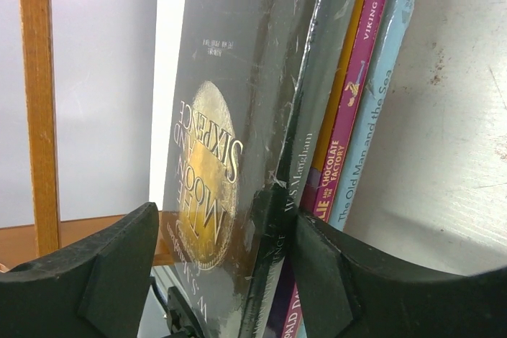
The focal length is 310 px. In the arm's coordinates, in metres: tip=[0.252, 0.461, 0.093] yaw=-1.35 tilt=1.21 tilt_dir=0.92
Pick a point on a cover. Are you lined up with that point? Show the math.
Cover: pixel (242, 138)
Going straight down, the gripper lands at: (226, 209)
Error right in the picture ≈ 0.013 m
Error up in the picture ≈ 0.034 m
Picture right, in the arm's axes = (cos(yaw), sin(yaw)) = (cos(-1.35), sin(-1.35)) = (0.219, -0.976)
Picture up, in the arm's axes = (-sin(yaw), cos(yaw)) = (0.976, 0.219)
Move = error right × picture right + error up × picture up = 0.013 × (0.219, -0.976) + 0.034 × (0.976, 0.219) = (0.036, -0.005) m
Target = tip + move = (0.252, 0.461) + (0.036, -0.005) = (0.288, 0.456) m
Length of the move = √(0.036² + (-0.005)²) = 0.036 m
Lined up (within 0.02 m)? 0.036 ≥ 0.02, so no
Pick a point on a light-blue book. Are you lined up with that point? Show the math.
Light-blue book: pixel (352, 165)
Going straight down, the gripper lands at: (226, 209)
Error right in the picture ≈ 0.036 m
Error up in the picture ≈ 0.023 m
Picture right, in the arm's axes = (cos(yaw), sin(yaw)) = (cos(-1.35), sin(-1.35)) = (0.219, -0.976)
Picture up, in the arm's axes = (-sin(yaw), cos(yaw)) = (0.976, 0.219)
Move = error right × picture right + error up × picture up = 0.036 × (0.219, -0.976) + 0.023 × (0.976, 0.219) = (0.030, -0.030) m
Target = tip + move = (0.252, 0.461) + (0.030, -0.030) = (0.282, 0.431) m
Length of the move = √(0.030² + (-0.030)²) = 0.042 m
Lined up (within 0.02 m)? 0.042 ≥ 0.02, so no
